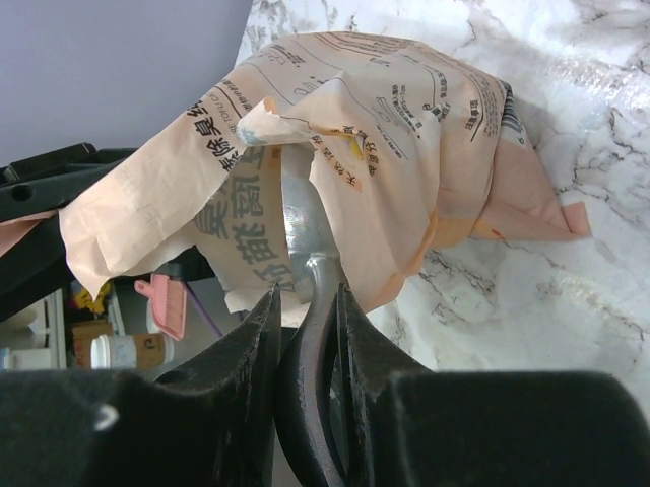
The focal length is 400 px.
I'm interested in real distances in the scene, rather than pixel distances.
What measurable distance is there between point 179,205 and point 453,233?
17.1 cm

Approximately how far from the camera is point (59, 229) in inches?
8.06

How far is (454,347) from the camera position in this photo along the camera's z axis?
12.35 inches

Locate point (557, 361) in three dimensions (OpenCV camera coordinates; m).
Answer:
(0.147, 0.075, 0.253)

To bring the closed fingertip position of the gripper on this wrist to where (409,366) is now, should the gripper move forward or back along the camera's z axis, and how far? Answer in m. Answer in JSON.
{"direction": "back", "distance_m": 0.071}

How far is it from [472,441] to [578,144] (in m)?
0.268

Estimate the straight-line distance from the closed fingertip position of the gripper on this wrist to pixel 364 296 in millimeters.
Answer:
28

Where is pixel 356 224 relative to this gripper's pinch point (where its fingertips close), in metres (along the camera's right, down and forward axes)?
(0.018, -0.028, 0.015)

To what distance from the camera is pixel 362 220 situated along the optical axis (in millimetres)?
165

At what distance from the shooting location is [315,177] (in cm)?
15.9

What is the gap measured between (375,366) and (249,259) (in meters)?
0.141

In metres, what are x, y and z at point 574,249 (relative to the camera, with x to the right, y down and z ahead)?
(0.153, 0.002, 0.245)

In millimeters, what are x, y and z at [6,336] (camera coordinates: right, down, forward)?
(-1692, 478, 2076)

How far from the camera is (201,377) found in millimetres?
71

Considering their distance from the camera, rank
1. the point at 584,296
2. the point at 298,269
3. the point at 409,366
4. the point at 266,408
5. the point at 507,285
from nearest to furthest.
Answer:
1. the point at 409,366
2. the point at 266,408
3. the point at 298,269
4. the point at 584,296
5. the point at 507,285

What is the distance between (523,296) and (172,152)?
0.775 feet

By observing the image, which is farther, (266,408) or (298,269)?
(298,269)

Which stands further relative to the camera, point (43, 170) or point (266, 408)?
point (43, 170)

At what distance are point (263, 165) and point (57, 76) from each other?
549mm

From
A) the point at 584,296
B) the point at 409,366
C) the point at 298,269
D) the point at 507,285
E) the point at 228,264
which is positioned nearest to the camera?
the point at 409,366

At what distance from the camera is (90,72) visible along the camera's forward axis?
573mm

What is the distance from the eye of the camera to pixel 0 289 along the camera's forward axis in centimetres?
19.3

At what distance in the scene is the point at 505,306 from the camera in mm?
281

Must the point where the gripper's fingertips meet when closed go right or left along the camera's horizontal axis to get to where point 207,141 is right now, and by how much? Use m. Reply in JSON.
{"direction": "left", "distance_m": 0.049}

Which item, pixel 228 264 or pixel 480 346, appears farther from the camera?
pixel 480 346

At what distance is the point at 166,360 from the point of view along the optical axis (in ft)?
2.802

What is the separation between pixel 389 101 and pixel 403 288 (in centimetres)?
19.5
